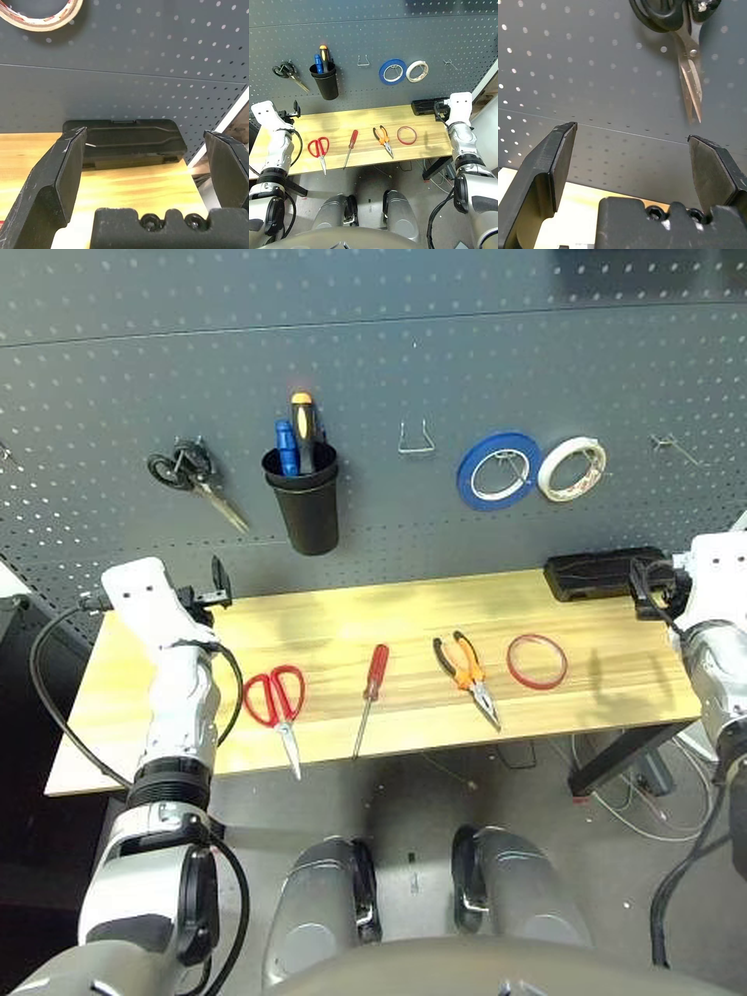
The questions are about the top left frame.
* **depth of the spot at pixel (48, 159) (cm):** 9
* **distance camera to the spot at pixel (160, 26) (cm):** 26
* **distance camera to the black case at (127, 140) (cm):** 33
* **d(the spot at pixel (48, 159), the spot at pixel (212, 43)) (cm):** 30
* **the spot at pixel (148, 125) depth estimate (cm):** 36
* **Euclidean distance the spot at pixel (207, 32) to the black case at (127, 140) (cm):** 20
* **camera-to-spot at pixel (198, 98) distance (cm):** 37
